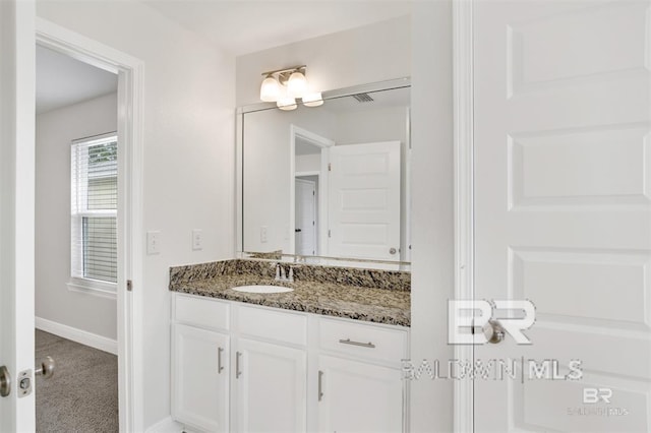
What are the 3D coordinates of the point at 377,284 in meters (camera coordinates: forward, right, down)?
(2.11, 0.30, 0.38)

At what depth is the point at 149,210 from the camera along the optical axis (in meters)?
2.02

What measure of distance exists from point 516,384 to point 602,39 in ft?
3.63

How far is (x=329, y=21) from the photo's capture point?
83.9 inches

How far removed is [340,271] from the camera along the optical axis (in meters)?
2.22

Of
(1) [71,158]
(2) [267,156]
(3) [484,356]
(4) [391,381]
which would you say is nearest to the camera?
(3) [484,356]

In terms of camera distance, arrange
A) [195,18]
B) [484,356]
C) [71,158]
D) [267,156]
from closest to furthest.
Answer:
[484,356]
[195,18]
[267,156]
[71,158]

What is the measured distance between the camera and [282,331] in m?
1.78

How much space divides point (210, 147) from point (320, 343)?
145 cm

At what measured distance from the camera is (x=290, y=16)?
208cm

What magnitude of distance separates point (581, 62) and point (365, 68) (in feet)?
4.08

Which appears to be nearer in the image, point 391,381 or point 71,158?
point 391,381

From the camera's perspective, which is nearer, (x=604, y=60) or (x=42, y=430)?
(x=604, y=60)

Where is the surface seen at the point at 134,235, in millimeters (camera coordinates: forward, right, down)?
(1938, -995, 98)

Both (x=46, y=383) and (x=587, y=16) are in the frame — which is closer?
(x=587, y=16)

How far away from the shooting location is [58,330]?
3.86m

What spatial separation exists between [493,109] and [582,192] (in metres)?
0.38

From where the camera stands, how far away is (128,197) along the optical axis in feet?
6.36

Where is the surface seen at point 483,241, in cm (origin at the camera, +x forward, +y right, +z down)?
(125, 53, 8)

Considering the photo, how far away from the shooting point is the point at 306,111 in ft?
7.77

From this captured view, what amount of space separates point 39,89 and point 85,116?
42 centimetres

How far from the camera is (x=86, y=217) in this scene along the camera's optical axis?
3.64 meters

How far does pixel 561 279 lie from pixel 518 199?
28cm
